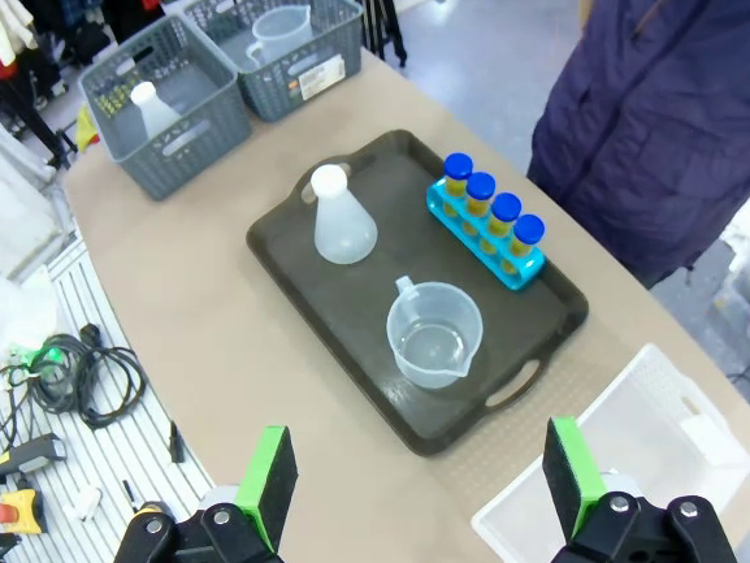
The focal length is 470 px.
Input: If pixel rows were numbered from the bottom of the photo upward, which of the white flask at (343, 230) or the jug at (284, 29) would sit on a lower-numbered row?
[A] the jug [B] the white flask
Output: B
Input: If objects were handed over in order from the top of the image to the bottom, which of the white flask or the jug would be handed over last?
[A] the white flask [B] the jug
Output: A
